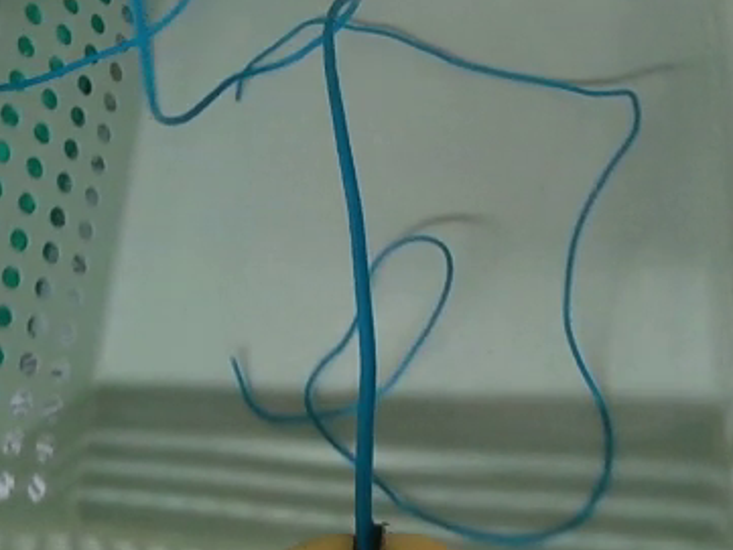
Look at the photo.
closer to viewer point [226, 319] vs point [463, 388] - Point [463, 388]
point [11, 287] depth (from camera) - 292 mm
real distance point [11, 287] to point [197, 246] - 72 mm
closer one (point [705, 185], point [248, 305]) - Point [705, 185]
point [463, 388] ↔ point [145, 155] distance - 180 mm
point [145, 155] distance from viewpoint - 348 mm
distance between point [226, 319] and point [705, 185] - 176 mm
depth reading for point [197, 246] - 323 mm
